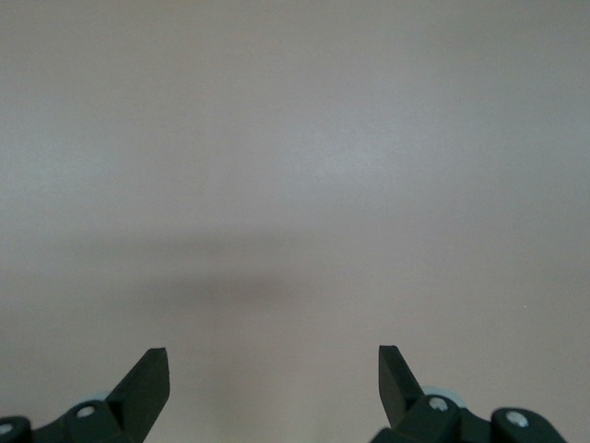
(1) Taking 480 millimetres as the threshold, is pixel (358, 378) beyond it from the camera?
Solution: Yes.
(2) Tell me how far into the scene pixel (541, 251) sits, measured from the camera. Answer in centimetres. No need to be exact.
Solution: 63 centimetres from the camera.
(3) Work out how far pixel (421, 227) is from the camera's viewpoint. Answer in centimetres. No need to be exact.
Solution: It's roughly 63 centimetres from the lens.
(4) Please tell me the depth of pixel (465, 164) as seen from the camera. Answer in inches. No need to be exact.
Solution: Estimated at 24 inches.
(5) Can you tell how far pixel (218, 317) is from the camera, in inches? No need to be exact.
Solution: Depth: 26 inches.
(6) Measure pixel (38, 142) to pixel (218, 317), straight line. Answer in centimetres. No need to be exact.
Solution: About 44 centimetres, straight-line.
